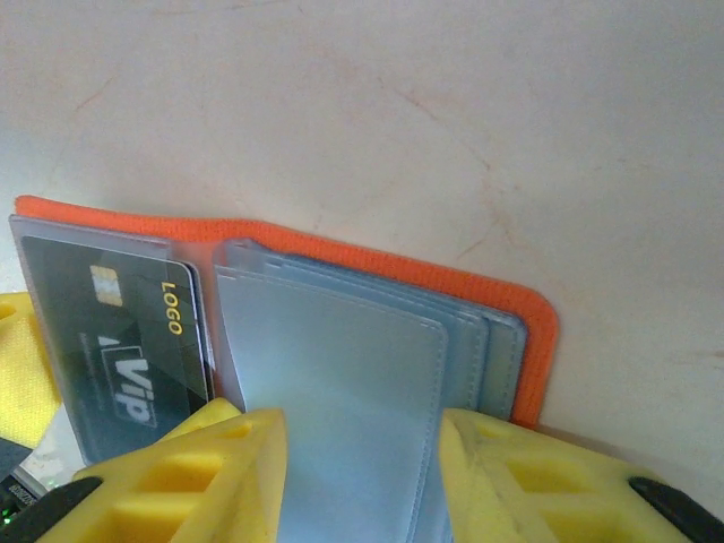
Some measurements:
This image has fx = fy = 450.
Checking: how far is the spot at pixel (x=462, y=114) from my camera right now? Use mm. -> Approximately 75 mm.
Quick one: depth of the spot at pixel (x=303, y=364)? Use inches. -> 4.2 in.
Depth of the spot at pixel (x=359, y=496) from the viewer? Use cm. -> The camera is 11.4 cm from the spot at pixel (x=359, y=496).
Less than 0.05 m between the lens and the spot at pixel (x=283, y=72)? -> No
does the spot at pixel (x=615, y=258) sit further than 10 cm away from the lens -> No
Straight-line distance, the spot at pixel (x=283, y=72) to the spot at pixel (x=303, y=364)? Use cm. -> They're about 6.5 cm apart.
